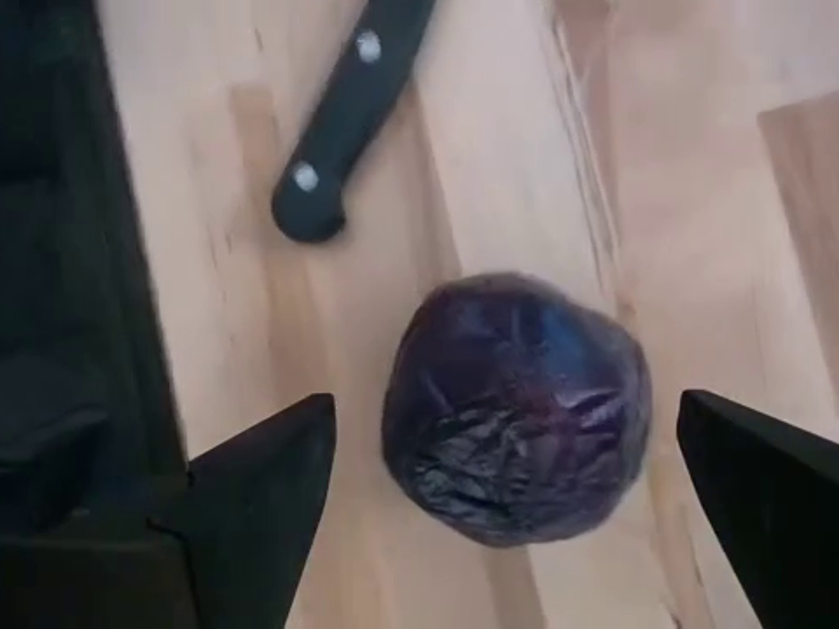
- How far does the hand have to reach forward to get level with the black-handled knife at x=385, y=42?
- Around 78 mm forward.
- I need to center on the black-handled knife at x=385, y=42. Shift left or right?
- Left, judging by the image.
